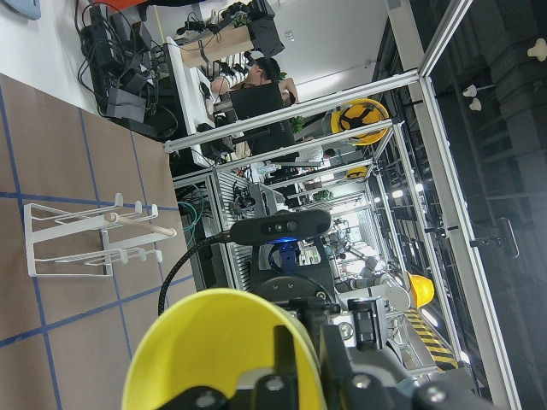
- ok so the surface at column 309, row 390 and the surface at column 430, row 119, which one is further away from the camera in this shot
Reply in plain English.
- The surface at column 430, row 119, by depth.
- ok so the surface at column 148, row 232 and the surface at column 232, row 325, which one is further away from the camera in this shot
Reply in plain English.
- The surface at column 148, row 232, by depth.
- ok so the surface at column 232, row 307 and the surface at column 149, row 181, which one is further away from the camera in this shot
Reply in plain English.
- The surface at column 149, row 181, by depth.
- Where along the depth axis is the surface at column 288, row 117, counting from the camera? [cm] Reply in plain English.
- Looks like 130 centimetres.
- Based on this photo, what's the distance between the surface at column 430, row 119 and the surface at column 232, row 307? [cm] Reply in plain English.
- Around 128 centimetres.
